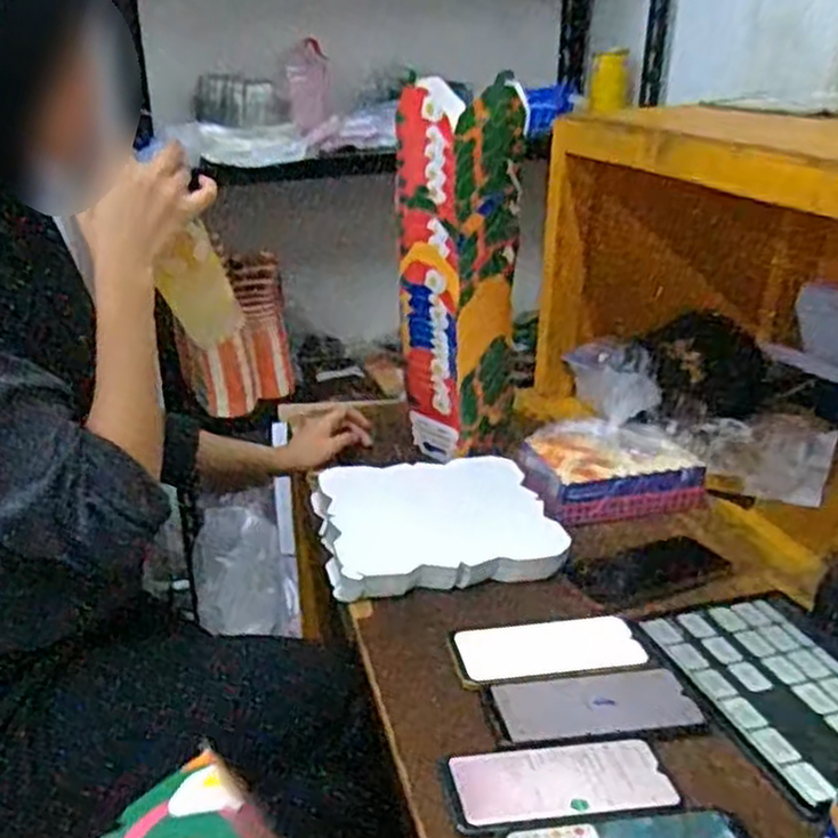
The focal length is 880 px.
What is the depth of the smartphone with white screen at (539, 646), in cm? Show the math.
Edges: (456, 660), (638, 640)
Physical span parallel to the image plane ≈ 16.9 cm
Apparent span = √((638 − 456)² + (660 − 640)²) = 183 px
Depth = focal length × physical span / apparent span = 880 × 16.9 / 183 = 81.3 cm
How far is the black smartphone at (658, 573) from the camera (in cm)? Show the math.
Edges: (580, 590), (719, 554)
Physical span parallel to the image plane ≈ 15.2 cm
Apparent span = √((719 − 580)² + (590 − 554)²) = 144 px
Depth = focal length × physical span / apparent span = 880 × 15.2 / 144 = 92.9 cm
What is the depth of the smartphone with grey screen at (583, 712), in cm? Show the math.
Edges: (494, 714), (693, 697)
Physical span parallel to the image plane ≈ 16.8 cm
Apparent span = √((693 − 494)² + (714 − 697)²) = 200 px
Depth = focal length × physical span / apparent span = 880 × 16.8 / 200 = 73.9 cm
